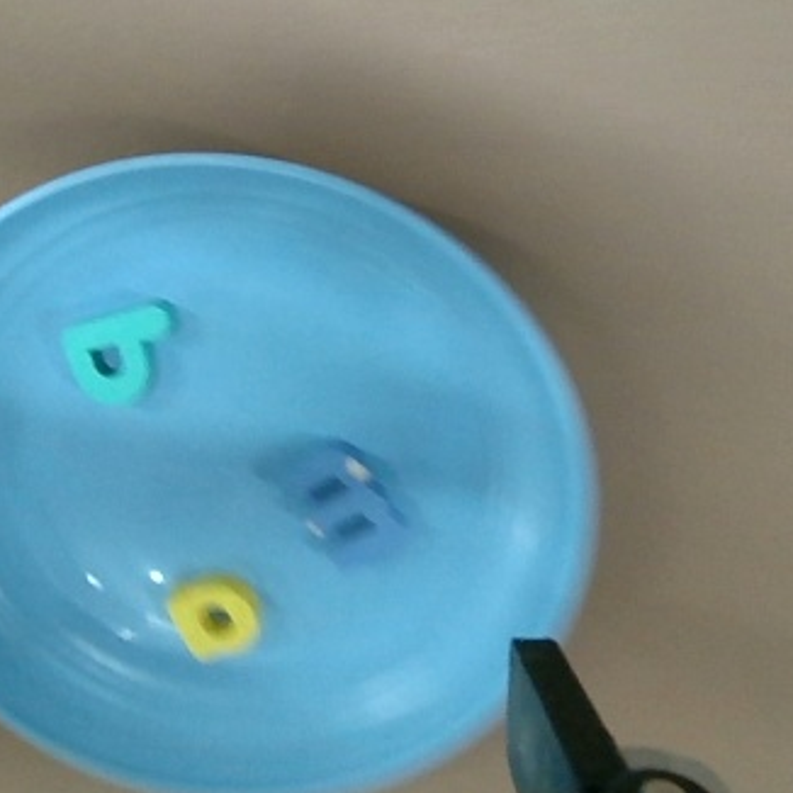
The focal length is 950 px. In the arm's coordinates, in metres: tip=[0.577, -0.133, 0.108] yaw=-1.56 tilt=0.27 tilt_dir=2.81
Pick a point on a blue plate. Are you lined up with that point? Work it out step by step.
Blue plate: pixel (47, 512)
Where the gripper would land: (291, 397)
Error right in the picture ≈ -0.073 m
Error up in the picture ≈ -0.038 m
Picture right, in the arm's axes = (cos(yaw), sin(yaw)) = (cos(-1.56), sin(-1.56)) = (0.011, -1.000)
Picture up, in the arm's axes = (-sin(yaw), cos(yaw)) = (1.000, 0.011)
Move = error right * picture right + error up * picture up = -0.073 * (0.011, -1.000) + (-0.038) * (1.000, 0.011) = (-0.039, 0.073) m
New position = tip + move = (0.577, -0.133) + (-0.039, 0.073) = (0.538, -0.060) m
Length of the move = sqrt((-0.039)^2 + 0.073^2) = 0.083 m
Lined up (within 0.02 m)? 0.083 >= 0.02, so no
